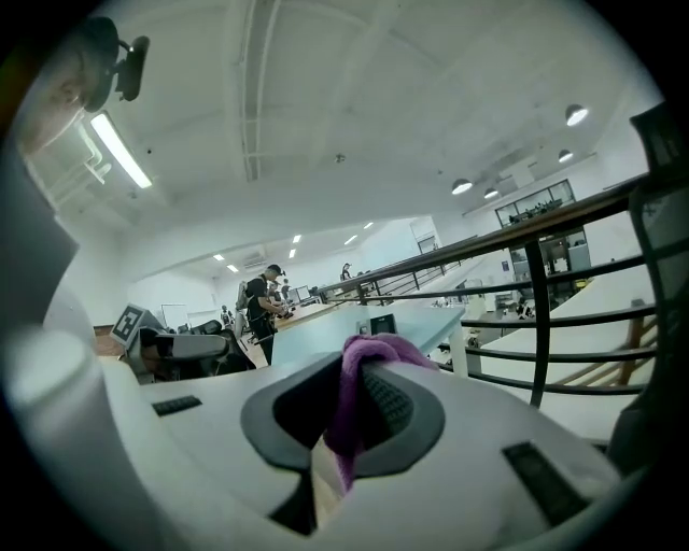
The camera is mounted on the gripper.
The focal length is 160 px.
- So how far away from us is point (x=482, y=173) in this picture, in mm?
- 3561 mm
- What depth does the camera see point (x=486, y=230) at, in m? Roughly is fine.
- 4.55 m
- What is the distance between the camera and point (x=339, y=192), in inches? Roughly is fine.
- 128 in
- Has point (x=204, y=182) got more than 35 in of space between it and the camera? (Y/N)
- Y
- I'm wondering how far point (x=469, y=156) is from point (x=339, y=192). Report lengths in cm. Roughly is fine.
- 352 cm
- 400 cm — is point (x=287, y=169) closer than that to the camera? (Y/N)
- Y
